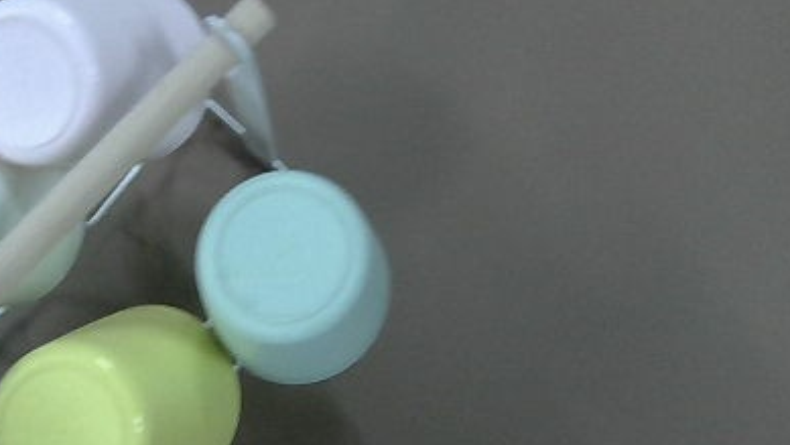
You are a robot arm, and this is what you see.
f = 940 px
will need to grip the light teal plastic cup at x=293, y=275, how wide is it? 0.062 metres
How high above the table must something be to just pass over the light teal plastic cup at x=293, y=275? 0.158 metres
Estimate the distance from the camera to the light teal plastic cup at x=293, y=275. 0.307 metres
